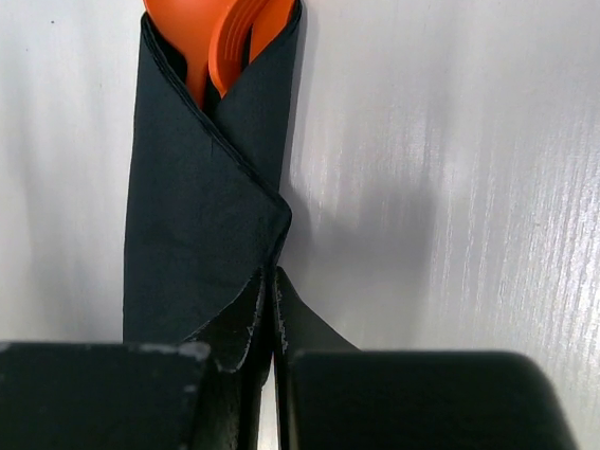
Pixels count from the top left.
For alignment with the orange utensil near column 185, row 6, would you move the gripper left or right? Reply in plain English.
From what I can see, left.

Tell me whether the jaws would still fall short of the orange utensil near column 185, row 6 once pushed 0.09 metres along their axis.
No

